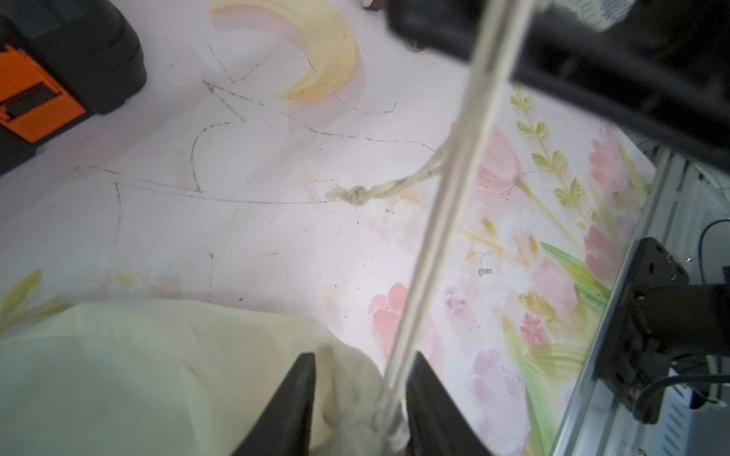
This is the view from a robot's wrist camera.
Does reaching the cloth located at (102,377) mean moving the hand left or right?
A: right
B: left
B
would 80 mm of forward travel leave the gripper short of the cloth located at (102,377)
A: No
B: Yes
A
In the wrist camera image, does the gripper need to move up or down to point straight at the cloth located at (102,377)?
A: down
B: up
A
